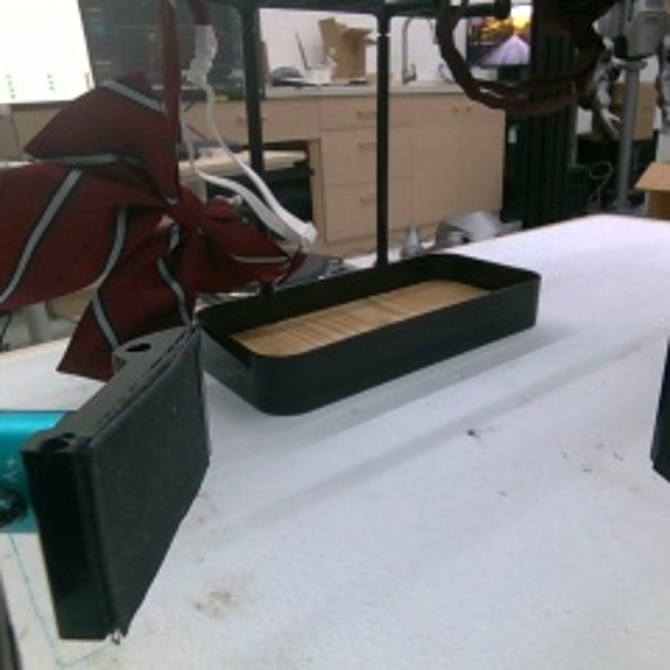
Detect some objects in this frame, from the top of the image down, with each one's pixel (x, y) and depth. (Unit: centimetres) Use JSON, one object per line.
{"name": "cardboard box", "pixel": [347, 46], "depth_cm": 322.9}
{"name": "cardboard box", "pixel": [646, 101], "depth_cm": 365.4}
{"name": "wooden drawer cabinet", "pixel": [355, 110], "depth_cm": 304.5}
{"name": "wooden drawer cabinet", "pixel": [297, 118], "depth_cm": 286.3}
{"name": "wooden drawer cabinet", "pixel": [459, 143], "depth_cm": 350.4}
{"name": "wooden drawer cabinet", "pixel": [347, 154], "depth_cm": 309.7}
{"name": "white strap", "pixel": [266, 205], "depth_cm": 30.6}
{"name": "wooden drawer cabinet", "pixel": [350, 210], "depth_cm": 320.8}

